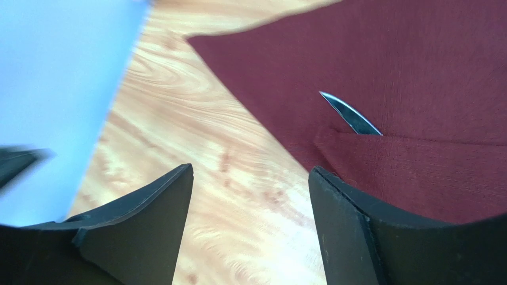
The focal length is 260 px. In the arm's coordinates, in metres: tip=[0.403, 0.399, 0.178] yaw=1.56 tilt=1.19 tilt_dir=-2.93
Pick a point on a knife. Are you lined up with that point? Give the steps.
Knife: at (358, 122)
Where the gripper would land if lowered straight down: (321, 187)
Offset right in the image ~ 0.046 m
Offset up in the image ~ 0.069 m
Image right, in the arm's axes = (cos(yaw), sin(yaw)) = (cos(1.56), sin(1.56)) = (0.011, 1.000)
Image up, in the arm's axes = (-sin(yaw), cos(yaw)) = (-1.000, 0.011)
Move = offset right * image right + offset up * image up = 0.046 * (0.011, 1.000) + 0.069 * (-1.000, 0.011) = (-0.068, 0.047) m
New position = tip + move = (0.403, 0.399) + (-0.068, 0.047) = (0.335, 0.446) m
Length of the move = sqrt((-0.068)**2 + 0.047**2) = 0.083 m
Lined up (within 0.02 m)? 0.083 >= 0.02, so no
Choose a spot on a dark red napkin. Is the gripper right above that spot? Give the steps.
Dark red napkin: at (405, 56)
Where the gripper would land if lowered straight down: (321, 187)
Offset right in the image ~ 0.101 m
Offset up in the image ~ 0.131 m
Image right, in the arm's axes = (cos(yaw), sin(yaw)) = (cos(1.56), sin(1.56)) = (0.011, 1.000)
Image up, in the arm's axes = (-sin(yaw), cos(yaw)) = (-1.000, 0.011)
Move = offset right * image right + offset up * image up = 0.101 * (0.011, 1.000) + 0.131 * (-1.000, 0.011) = (-0.130, 0.102) m
New position = tip + move = (0.403, 0.399) + (-0.130, 0.102) = (0.273, 0.501) m
Length of the move = sqrt((-0.130)**2 + 0.102**2) = 0.165 m
Lined up (within 0.02 m)? 0.165 >= 0.02, so no
